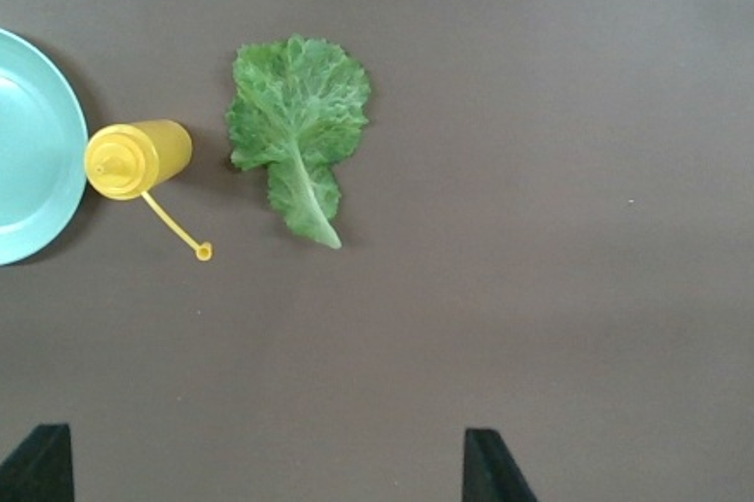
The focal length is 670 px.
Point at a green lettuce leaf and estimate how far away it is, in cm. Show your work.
Position in the image: (297, 119)
Edge pixels: (283, 214), (307, 40)
Apparent size = √((307 − 283)² + (214 − 40)²) = 176 px
Actual size ≈ 14.1 cm
Depth = focal length × actual size / apparent size = 670 × 14.1 / 176 = 53.7 cm
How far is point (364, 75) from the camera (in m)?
0.54
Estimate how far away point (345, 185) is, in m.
0.56
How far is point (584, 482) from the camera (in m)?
0.60
